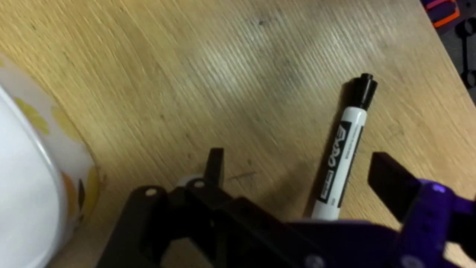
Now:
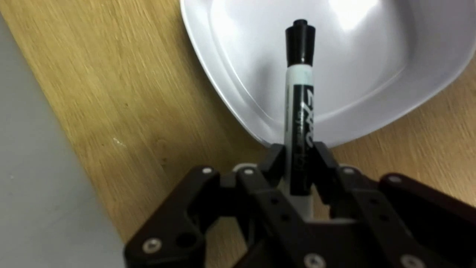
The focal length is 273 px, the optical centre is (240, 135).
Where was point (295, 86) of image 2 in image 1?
moved
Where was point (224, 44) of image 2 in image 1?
out of view
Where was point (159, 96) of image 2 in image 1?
out of view
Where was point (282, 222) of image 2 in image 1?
on the gripper
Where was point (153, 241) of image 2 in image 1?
on the gripper
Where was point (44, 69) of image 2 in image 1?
out of view
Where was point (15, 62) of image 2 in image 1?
out of view
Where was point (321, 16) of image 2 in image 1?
out of view
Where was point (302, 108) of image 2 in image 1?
moved
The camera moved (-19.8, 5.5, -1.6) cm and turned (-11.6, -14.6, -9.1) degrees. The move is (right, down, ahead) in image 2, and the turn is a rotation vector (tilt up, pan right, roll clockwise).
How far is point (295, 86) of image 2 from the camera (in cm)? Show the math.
Match in image 1: it moved, so can't triangulate
Estimated depth ≈ 16.3 cm
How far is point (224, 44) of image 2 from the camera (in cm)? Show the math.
Match in image 1: out of view, so can't triangulate
Estimated depth ≈ 25.4 cm
